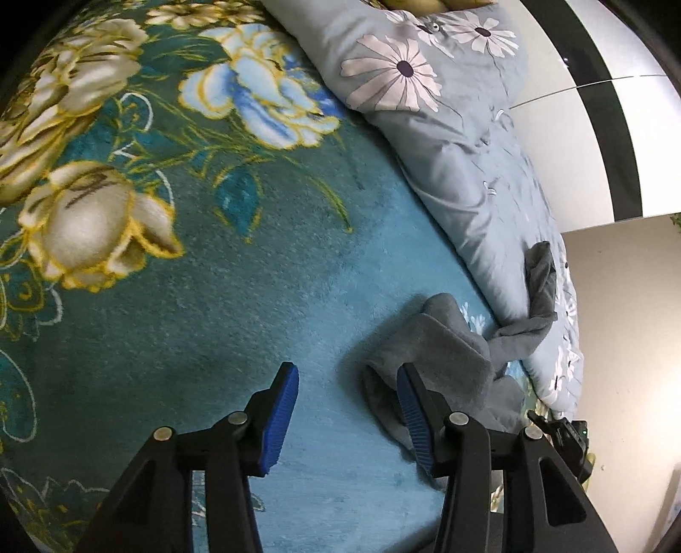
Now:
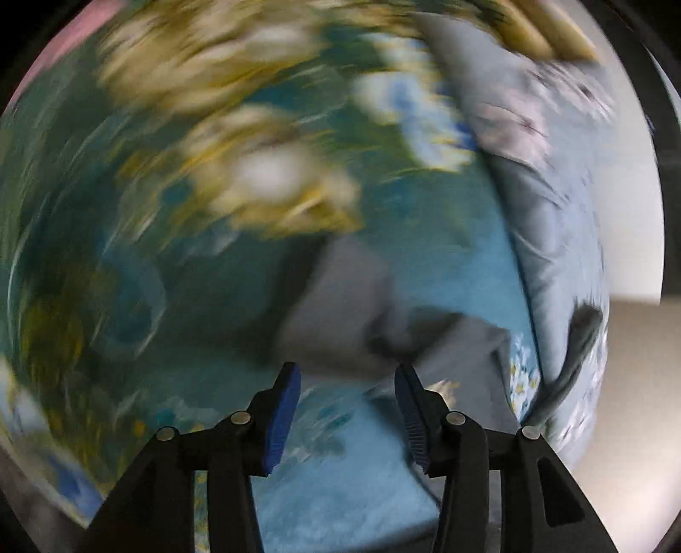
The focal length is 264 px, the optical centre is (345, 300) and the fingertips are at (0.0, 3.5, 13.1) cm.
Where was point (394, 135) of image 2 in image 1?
[229, 128]
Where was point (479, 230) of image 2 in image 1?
[366, 202]
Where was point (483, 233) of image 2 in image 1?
[373, 203]
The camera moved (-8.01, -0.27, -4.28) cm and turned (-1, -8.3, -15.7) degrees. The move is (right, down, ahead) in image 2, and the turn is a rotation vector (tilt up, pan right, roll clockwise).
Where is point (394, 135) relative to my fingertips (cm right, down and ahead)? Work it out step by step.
In image 1: (229, 128)
Lens distortion: too large to triangulate
Depth by eye ≈ 21.3 cm
Right of the camera ≈ 4.7 cm
Down from the camera ≈ -15.7 cm
From the fingertips = (right, down, depth) − fingertips = (4.7, -15.7, 21.3) − (0.0, 3.5, 13.1) = (4.7, -19.2, 8.2) cm
Between the fingers? no
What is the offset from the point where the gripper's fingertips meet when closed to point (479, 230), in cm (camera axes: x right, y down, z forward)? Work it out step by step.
In image 1: (366, 202)
Lens distortion: too large to triangulate
Depth by eye ≈ 28.4 cm
Right of the camera ≈ 16.4 cm
Down from the camera ≈ -8.5 cm
From the fingertips = (right, down, depth) − fingertips = (16.4, -8.5, 28.4) − (0.0, 3.5, 13.1) = (16.4, -12.0, 15.3) cm
Between the fingers? no
